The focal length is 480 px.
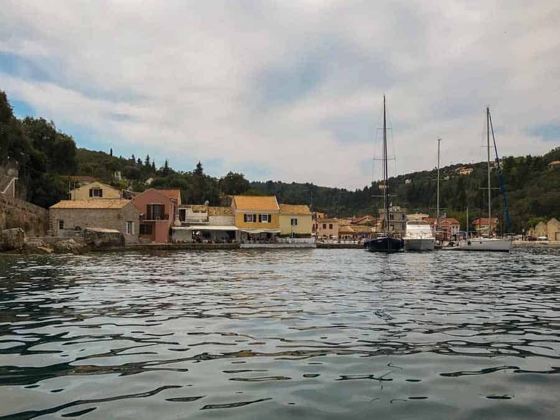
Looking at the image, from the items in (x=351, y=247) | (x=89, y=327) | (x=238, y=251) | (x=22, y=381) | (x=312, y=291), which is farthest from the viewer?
(x=351, y=247)

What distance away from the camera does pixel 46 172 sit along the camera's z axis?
65.8m

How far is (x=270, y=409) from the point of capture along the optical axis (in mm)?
5176

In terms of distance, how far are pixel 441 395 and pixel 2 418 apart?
4824 mm

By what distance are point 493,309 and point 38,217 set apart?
171ft

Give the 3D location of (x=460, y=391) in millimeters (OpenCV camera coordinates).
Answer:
(2215, 2218, 5836)

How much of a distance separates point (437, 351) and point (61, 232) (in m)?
52.5

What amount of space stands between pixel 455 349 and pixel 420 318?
3.01m

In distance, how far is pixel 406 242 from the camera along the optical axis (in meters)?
59.4

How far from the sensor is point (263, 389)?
230 inches

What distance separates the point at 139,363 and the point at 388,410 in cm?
372

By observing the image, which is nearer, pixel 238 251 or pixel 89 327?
pixel 89 327

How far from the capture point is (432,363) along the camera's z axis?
23.2 ft

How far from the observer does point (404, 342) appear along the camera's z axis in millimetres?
8430

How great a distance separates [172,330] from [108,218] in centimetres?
4931

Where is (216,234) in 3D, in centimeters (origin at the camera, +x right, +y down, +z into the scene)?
(-898, 354, 6775)

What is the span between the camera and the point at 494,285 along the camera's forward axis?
61.7ft

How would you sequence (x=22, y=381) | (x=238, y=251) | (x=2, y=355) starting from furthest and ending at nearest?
(x=238, y=251)
(x=2, y=355)
(x=22, y=381)

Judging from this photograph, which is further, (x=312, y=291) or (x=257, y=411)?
(x=312, y=291)

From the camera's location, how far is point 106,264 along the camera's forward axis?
97.6ft

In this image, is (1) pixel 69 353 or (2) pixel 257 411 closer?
(2) pixel 257 411

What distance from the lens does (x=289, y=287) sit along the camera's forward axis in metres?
17.4

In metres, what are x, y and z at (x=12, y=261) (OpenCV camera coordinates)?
(-17.38, 3.36, 30.98)
